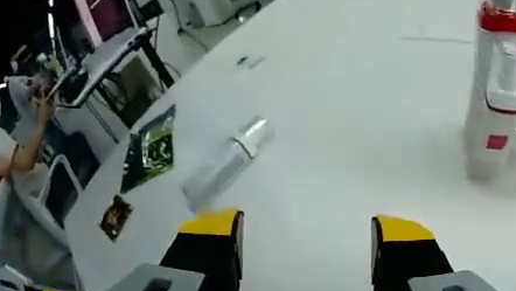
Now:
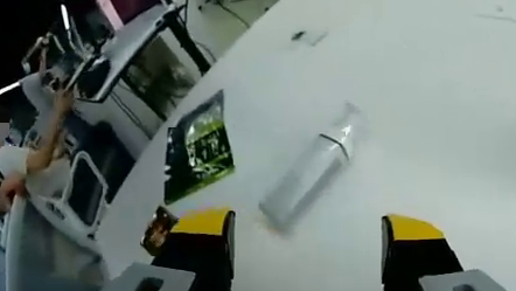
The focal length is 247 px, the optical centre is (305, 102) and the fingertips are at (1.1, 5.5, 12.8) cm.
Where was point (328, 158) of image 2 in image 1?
[231, 154]
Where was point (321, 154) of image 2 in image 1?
[226, 151]
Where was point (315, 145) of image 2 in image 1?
[225, 146]
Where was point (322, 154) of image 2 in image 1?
[227, 151]
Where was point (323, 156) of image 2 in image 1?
[228, 152]
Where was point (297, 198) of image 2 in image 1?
[204, 183]
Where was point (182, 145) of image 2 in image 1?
[139, 148]
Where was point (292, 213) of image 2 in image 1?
[202, 196]
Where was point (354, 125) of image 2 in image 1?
[257, 130]
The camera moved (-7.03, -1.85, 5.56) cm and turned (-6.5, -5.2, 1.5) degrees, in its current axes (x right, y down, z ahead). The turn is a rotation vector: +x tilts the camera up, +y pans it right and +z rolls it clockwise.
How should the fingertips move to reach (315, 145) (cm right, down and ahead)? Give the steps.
Same point in image 1: (225, 146)
Lens distortion: too large to triangulate
Estimated depth ≈ 20.3 cm
Right of the camera = (x - centre x) * depth / focal length = (315 - 305) * 20.3 / 247 = 0.8 cm
Down from the camera = (y - centre y) * depth / focal length = (145 - 102) * 20.3 / 247 = 3.5 cm
From the fingertips = (right, down, depth) - fingertips = (0.8, 3.5, 20.3) - (1.1, 5.5, 12.8) = (-0.3, -2.0, 7.5) cm
Between the fingers? no
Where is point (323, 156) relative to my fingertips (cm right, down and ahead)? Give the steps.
Same point in image 1: (228, 152)
Lens distortion: too large to triangulate
Estimated depth ≈ 19.4 cm
Right of the camera = (x - centre x) * depth / focal length = (323 - 305) * 19.4 / 247 = 1.4 cm
Down from the camera = (y - centre y) * depth / focal length = (156 - 102) * 19.4 / 247 = 4.2 cm
From the fingertips = (right, down, depth) - fingertips = (1.4, 4.2, 19.4) - (1.1, 5.5, 12.8) = (0.3, -1.3, 6.6) cm
Between the fingers? no
